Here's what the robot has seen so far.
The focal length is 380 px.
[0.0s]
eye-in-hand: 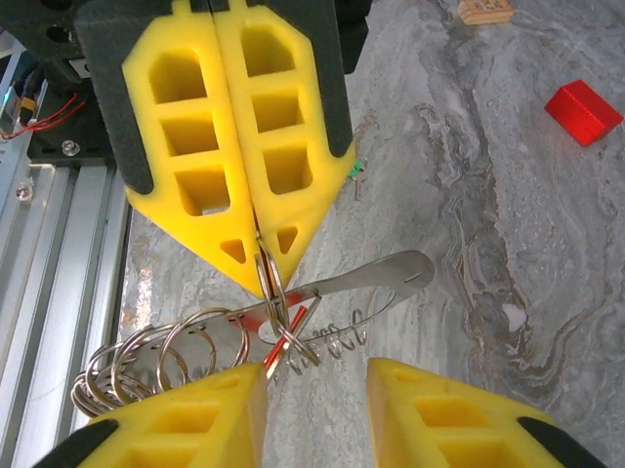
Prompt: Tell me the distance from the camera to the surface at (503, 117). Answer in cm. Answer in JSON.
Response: {"answer_cm": 39.5}

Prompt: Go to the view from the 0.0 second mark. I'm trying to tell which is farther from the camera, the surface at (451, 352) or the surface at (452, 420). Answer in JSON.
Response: {"answer": "surface at (451, 352)"}

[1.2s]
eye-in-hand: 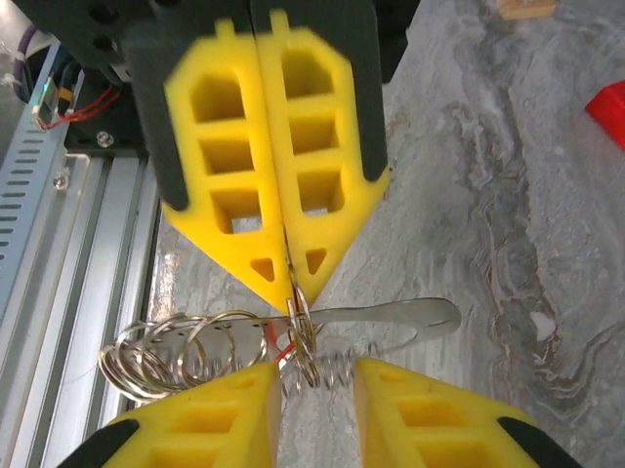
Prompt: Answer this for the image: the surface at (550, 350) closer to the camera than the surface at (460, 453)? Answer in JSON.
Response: {"answer": false}

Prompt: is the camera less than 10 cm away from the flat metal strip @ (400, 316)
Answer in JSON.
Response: {"answer": false}

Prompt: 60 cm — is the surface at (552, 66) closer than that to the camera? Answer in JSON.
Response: {"answer": true}

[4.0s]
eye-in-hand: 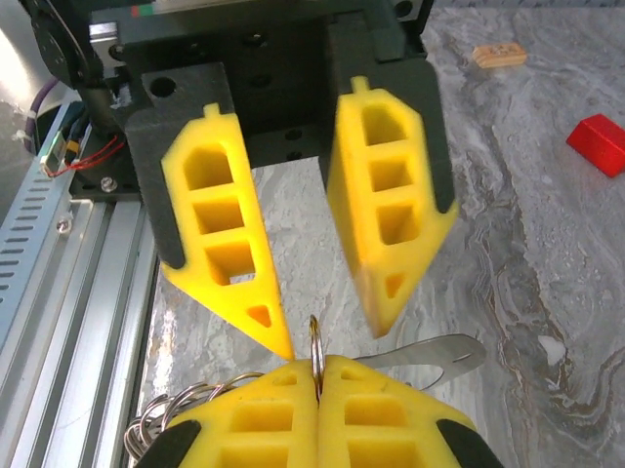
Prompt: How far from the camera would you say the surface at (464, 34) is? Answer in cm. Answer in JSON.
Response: {"answer_cm": 53.4}

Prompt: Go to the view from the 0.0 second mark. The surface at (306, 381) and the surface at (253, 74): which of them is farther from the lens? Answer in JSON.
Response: {"answer": "surface at (306, 381)"}

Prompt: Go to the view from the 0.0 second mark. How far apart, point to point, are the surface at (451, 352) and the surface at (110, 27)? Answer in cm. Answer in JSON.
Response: {"answer_cm": 27.5}

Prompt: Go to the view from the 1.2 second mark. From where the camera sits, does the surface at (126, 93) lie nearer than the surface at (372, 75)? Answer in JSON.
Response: {"answer": false}

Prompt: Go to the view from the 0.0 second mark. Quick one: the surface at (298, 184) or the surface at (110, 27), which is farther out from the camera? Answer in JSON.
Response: {"answer": "surface at (298, 184)"}

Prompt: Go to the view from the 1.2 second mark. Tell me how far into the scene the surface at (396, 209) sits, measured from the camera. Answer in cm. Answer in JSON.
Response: {"answer_cm": 32.3}

